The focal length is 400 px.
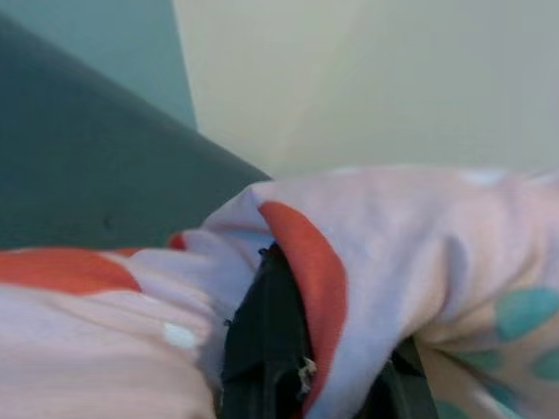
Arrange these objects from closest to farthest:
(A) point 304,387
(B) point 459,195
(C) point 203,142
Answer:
1. (A) point 304,387
2. (B) point 459,195
3. (C) point 203,142

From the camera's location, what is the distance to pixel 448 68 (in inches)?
33.38

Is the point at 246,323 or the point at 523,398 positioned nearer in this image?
the point at 246,323

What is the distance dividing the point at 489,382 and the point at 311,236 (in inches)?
2.25

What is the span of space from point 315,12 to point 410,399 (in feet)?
3.185

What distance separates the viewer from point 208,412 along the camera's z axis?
0.074 m

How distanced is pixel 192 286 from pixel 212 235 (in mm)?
21

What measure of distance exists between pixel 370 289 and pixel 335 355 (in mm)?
14

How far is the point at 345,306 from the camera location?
71mm

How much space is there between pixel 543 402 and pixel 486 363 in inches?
0.71

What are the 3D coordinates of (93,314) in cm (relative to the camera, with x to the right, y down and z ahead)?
(-4.1, 2.3, 8.7)

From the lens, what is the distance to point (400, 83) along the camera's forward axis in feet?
2.935

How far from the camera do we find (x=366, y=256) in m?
0.079

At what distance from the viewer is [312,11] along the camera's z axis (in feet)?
2.946

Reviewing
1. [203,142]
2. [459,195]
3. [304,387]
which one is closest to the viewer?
[304,387]

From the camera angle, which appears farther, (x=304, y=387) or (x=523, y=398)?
(x=523, y=398)

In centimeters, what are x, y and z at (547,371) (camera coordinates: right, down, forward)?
(5.9, 3.6, 9.0)

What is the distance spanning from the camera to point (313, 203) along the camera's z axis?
99 mm

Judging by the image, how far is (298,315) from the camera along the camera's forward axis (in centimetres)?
7.2

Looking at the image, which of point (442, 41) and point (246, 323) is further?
point (442, 41)

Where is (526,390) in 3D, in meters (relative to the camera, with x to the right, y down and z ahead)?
(0.057, 0.042, 0.095)

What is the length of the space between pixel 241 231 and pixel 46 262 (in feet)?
0.166

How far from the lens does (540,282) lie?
0.274 feet
